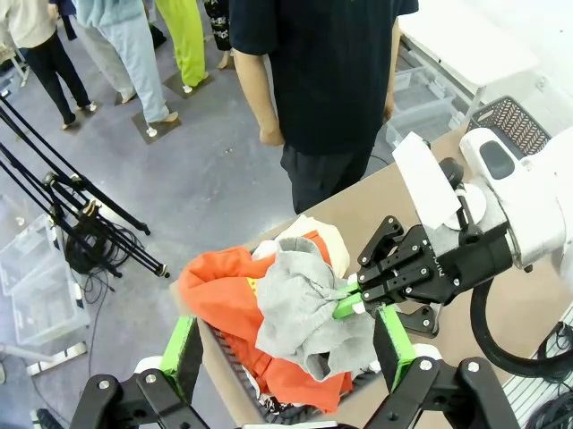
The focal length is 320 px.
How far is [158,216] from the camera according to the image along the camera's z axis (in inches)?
70.11

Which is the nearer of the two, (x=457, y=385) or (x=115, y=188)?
(x=457, y=385)

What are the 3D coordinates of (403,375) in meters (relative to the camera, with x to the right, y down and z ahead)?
(0.038, 0.052, 0.091)

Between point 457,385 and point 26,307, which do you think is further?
point 26,307

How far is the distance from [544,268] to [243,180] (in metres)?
1.553

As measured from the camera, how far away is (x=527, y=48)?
138.3 centimetres

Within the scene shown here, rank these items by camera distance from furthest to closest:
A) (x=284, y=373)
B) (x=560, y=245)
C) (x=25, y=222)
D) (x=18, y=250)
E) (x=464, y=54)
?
(x=25, y=222)
(x=18, y=250)
(x=464, y=54)
(x=284, y=373)
(x=560, y=245)

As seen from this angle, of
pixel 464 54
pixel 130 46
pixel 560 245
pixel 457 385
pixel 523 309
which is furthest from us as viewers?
pixel 130 46

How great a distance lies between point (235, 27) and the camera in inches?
23.33

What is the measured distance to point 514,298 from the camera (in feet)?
1.965

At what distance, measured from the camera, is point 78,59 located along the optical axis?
9.229 feet

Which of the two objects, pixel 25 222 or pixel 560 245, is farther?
pixel 25 222

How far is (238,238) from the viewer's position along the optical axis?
5.524 feet

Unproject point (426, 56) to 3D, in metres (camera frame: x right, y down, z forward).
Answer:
(1.200, -1.343, 2.327)

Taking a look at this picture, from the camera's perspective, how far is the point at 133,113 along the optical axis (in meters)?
2.235

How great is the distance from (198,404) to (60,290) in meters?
1.071

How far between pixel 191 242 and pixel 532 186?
165.8cm

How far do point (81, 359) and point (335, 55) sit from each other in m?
1.840

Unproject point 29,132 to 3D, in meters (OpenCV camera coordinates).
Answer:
(-2.423, -0.787, 2.319)

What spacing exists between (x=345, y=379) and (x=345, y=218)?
37.2cm

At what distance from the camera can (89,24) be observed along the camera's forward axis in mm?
1221

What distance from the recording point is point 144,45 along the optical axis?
1501 millimetres

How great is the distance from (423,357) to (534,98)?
229.0cm
